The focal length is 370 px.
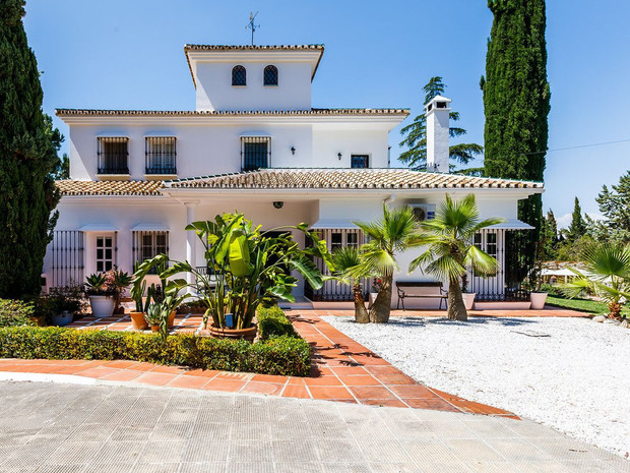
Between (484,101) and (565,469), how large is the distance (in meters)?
19.1

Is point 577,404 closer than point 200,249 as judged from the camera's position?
Yes

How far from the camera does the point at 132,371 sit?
583cm

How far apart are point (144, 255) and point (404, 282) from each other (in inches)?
406

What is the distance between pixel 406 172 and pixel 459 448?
13366mm

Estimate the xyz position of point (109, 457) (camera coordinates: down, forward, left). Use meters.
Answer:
(2.06, 3.43, 1.92)

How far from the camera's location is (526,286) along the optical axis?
52.4ft

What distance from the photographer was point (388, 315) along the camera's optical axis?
1051 cm

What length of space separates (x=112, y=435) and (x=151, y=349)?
2.55 m

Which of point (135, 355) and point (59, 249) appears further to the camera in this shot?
point (59, 249)

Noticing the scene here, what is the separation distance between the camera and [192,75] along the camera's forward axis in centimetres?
2039

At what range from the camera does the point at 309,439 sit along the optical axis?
3.83 meters

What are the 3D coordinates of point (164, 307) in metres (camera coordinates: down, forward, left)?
(1.25, 6.50, 2.66)

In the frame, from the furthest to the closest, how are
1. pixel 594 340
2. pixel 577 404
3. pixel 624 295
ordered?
pixel 624 295
pixel 594 340
pixel 577 404

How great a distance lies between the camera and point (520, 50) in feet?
57.7

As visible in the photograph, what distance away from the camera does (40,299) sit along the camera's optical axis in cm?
842

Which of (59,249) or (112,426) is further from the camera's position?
(59,249)

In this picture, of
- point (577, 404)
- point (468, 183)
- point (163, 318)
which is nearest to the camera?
point (577, 404)

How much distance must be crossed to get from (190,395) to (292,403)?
1.40 meters

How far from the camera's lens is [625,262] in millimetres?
11074

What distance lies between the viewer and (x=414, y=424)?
4217 mm

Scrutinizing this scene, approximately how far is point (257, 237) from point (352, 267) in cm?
355

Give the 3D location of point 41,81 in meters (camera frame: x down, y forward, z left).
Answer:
(-3.76, 8.94, 6.68)
